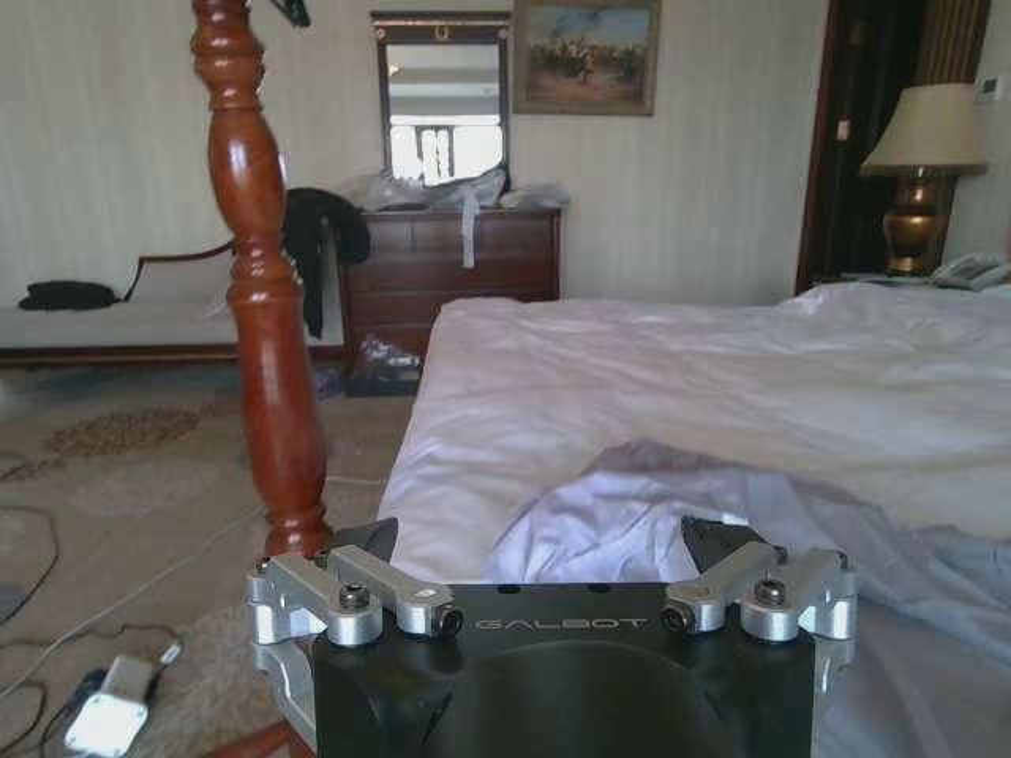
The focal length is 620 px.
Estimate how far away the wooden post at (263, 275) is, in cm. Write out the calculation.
Actual span ≈ 6.6 cm
Edge pixels: (232, 280), (291, 271)
Span in the image = √((291 - 232)² + (280 - 271)²) = 60 px
Depth = focal length · actual span / span in the image = 620 · 6.6 / 60 = 68.2 cm
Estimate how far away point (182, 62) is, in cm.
335.7
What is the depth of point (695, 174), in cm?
371.9
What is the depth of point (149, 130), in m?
3.443
